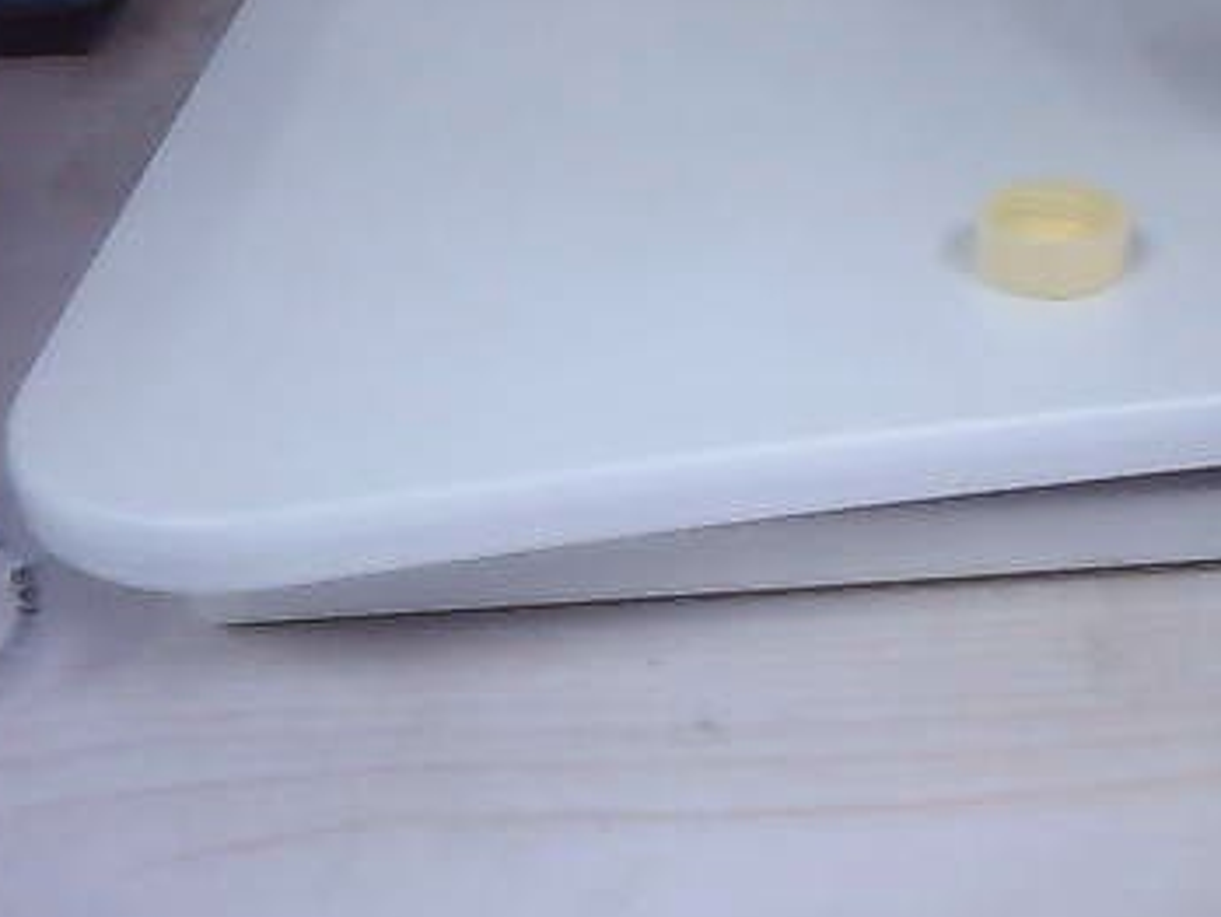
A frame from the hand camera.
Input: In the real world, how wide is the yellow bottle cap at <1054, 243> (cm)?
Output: ~3.4 cm
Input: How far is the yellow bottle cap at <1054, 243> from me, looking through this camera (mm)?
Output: ~341 mm
